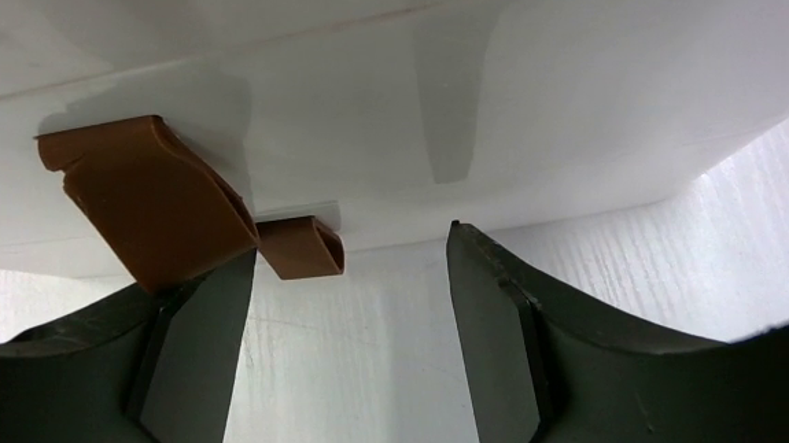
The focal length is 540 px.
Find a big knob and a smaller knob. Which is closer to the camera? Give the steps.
Big knob: pixel (140, 199), depth ≈ 8.5 cm
Smaller knob: pixel (301, 247), depth ≈ 14.7 cm
Compare the depths: 8.5 < 14.7
Closer: big knob
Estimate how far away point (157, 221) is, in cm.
8.8
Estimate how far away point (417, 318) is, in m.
0.19
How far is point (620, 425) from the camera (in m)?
0.05
